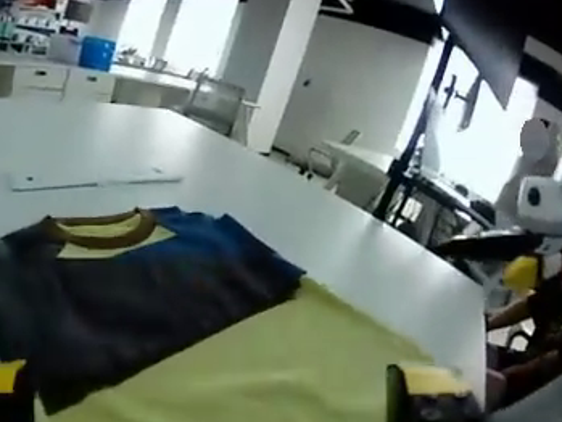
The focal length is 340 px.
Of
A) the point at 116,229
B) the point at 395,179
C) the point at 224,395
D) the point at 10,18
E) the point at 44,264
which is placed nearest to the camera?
the point at 224,395

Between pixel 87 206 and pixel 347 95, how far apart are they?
5.14 meters

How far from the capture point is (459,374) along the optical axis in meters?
0.35

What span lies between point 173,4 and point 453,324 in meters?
7.04

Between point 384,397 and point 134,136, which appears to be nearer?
point 384,397

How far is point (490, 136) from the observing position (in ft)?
12.59

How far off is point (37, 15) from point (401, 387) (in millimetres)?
6622

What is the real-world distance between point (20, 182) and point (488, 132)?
4.82 meters

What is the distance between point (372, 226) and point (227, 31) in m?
5.57

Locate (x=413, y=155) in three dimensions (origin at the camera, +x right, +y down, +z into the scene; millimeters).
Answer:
(426, -175, 1019)

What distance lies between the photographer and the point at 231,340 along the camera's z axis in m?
0.26

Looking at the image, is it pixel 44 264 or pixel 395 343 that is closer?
pixel 44 264

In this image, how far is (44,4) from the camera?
13.985ft

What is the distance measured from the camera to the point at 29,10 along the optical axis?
3.89m

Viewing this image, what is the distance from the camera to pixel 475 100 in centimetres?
145.3

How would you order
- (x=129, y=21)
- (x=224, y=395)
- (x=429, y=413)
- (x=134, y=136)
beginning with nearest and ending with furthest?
(x=429, y=413)
(x=224, y=395)
(x=134, y=136)
(x=129, y=21)

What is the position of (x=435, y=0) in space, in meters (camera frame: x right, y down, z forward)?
(1.756, -2.160, 2.809)

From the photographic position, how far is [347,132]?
200.53 inches

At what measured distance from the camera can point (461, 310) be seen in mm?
536

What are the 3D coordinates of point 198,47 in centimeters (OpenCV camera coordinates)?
(-134.3, -295.5, 548.3)

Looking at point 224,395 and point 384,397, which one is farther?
point 384,397

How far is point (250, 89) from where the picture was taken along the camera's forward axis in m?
4.38

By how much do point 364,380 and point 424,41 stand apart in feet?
17.57
